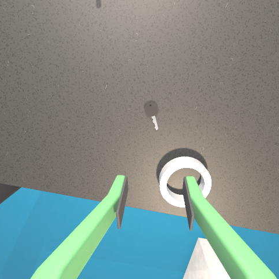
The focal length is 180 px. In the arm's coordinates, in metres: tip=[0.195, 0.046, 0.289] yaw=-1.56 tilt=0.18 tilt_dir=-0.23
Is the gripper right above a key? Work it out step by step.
Key: at (152, 112)
Going straight down, the gripper lands at: (150, 120)
Error right in the picture ≈ 0.002 m
Error up in the picture ≈ 0.016 m
Picture right, in the arm's axes = (cos(yaw), sin(yaw)) = (cos(-1.56), sin(-1.56)) = (0.011, -1.000)
Picture up, in the arm's axes = (-sin(yaw), cos(yaw)) = (1.000, 0.011)
Move = error right × picture right + error up × picture up = 0.002 × (0.011, -1.000) + 0.016 × (1.000, 0.011) = (0.016, -0.002) m
Goal = tip + move = (0.195, 0.046) + (0.016, -0.002) = (0.211, 0.044) m
Distance to move = √(0.016² + (-0.002)²) = 0.016 m
Lined up (within 0.02 m)? 0.016 < 0.02, so yes
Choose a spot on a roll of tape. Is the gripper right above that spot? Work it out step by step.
Roll of tape: at (176, 166)
Going straight down, the gripper lands at: (150, 120)
Error right in the picture ≈ 0.049 m
Error up in the picture ≈ -0.085 m
Picture right, in the arm's axes = (cos(yaw), sin(yaw)) = (cos(-1.56), sin(-1.56)) = (0.011, -1.000)
Picture up, in the arm's axes = (-sin(yaw), cos(yaw)) = (1.000, 0.011)
Move = error right × picture right + error up × picture up = 0.049 × (0.011, -1.000) + (-0.085) × (1.000, 0.011) = (-0.084, -0.050) m
Goal = tip + move = (0.195, 0.046) + (-0.084, -0.050) = (0.111, -0.004) m
Distance to move = √((-0.084)² + (-0.050)²) = 0.098 m
Lined up (within 0.02 m)? 0.098 ≥ 0.02, so no
